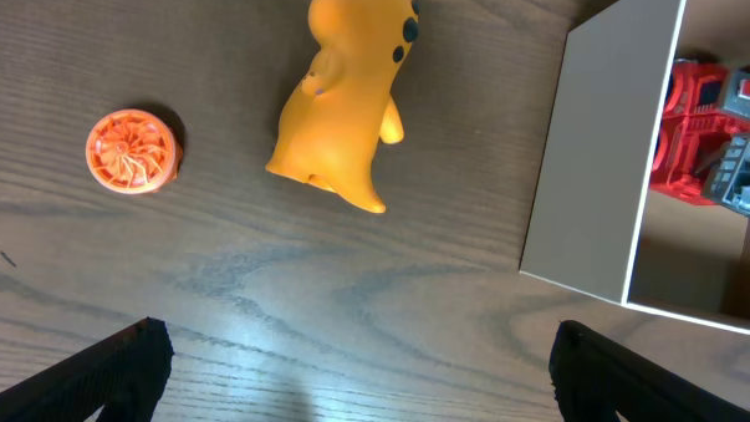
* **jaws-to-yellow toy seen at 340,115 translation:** Left by 0.8cm, up by 1.6cm, forward by 14.5cm
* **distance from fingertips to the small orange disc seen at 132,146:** 21.2cm
